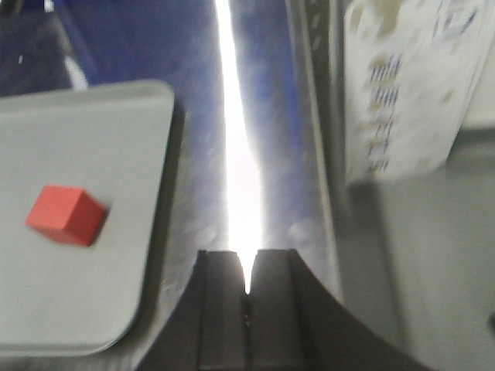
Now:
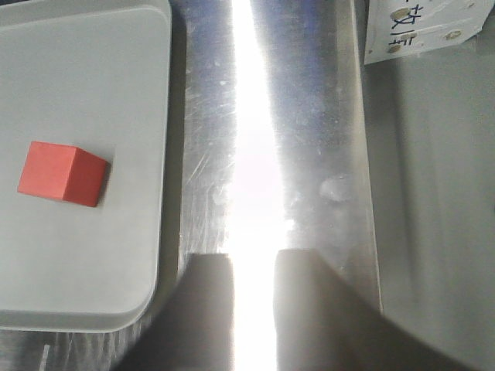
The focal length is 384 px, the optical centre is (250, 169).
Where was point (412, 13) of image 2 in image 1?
[384, 142]
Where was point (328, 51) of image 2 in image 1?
[295, 127]
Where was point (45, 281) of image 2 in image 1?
[29, 317]
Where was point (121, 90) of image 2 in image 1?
[126, 156]
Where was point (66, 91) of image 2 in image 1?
[78, 158]
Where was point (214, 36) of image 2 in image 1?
[206, 118]
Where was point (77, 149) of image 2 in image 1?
[82, 191]
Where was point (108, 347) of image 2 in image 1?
out of view
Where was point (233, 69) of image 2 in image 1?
[220, 141]
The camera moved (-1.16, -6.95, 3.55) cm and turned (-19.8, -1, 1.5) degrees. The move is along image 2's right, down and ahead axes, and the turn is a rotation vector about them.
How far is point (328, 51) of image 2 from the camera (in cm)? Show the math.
Match in image 1: (295, 127)
Lens distortion: small
With the camera's turn undone = (295, 127) rotated by (19.8, 1, -1.5) degrees = (304, -20)
Parallax in y = -20 − 51 = -71 px
Pixels from centre = -20 − 169 = -189 px
Depth = (focal length × move down − pixels from centre × move ahead) ÷ parallax = (384 × (-6.95) − (-189) × 3.55) ÷ (-71) = (-2668.8 − (-670.95)) ÷ (-71) = -1997.85 ÷ (-71) = 28.1 cm
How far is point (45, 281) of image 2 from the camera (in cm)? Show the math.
Match in image 1: (29, 317)
Lens distortion: small
With the camera's turn undone = (29, 317) rotated by (19.8, 1, -1.5) degrees = (55, 182)
Parallax in y = 182 − 281 = -99 px
Pixels from centre = 182 − 169 = 13 px
Depth = (focal length × move down − pixels from centre × move ahead) ÷ parallax = (384 × (-6.95) − 13 × 3.55) ÷ (-99) = (-2668.8 − 46.15) ÷ (-99) = -2714.95 ÷ (-99) = 27.4 cm
